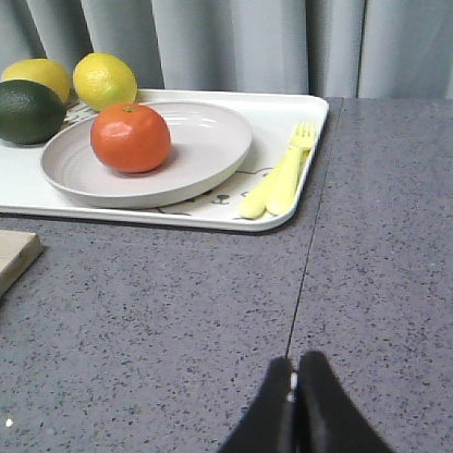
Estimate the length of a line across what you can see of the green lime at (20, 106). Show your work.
Real span ≈ 6.5 cm
Opposite edges: (9, 141), (29, 81)
Span in the image = √((29 - 9)² + (141 - 81)²) = 63 px
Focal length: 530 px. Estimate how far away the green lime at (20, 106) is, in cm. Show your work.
Distance from the camera = focal length × real span / span in the image = 530 × 6.5 / 63 = 54.7 cm
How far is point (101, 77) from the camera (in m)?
0.595
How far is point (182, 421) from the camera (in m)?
0.296
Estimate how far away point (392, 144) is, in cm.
55.5
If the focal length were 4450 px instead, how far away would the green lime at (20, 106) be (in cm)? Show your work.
Distance from the camera = focal length × real span / span in the image = 4450 × 6.5 / 63 = 459.1 cm
